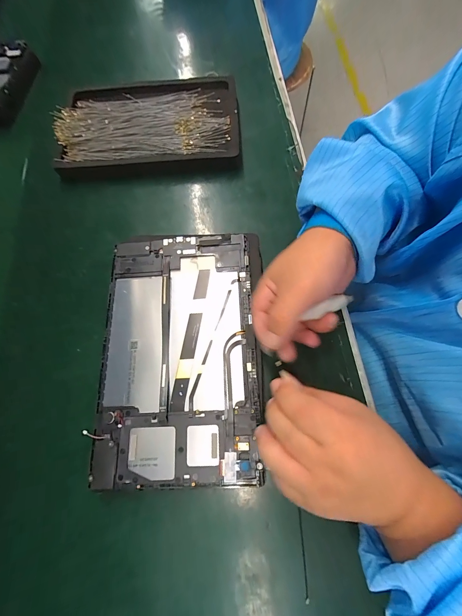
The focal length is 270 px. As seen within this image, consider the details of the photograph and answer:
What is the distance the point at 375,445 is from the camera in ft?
0.56

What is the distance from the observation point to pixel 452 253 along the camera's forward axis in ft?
0.68

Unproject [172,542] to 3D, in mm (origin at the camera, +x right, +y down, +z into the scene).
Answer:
(-51, 206, 236)

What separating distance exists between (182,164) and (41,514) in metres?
0.41

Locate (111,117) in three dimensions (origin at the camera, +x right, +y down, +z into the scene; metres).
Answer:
(-0.169, -0.269, 0.381)

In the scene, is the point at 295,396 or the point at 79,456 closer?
the point at 295,396

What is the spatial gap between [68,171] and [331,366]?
0.40 meters

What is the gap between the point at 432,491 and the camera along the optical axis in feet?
0.56

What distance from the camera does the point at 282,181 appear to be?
13.88 inches

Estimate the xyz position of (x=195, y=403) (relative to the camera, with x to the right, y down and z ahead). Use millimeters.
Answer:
(-33, 87, 246)

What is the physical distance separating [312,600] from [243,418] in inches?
5.83

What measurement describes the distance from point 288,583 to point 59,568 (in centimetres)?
19.7

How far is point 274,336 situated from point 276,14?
0.85 meters

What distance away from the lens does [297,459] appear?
0.577 feet

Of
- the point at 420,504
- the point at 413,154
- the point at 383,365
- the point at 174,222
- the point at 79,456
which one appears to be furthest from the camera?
the point at 174,222

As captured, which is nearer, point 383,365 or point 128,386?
point 128,386

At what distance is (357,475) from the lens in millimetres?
165

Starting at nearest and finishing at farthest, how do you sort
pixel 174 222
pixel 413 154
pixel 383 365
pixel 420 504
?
pixel 420 504, pixel 413 154, pixel 383 365, pixel 174 222

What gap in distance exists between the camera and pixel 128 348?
0.27m

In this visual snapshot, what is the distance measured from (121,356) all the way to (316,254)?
203 millimetres

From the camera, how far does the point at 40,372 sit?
286 mm

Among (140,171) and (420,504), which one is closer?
(420,504)

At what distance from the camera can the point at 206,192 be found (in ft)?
1.17
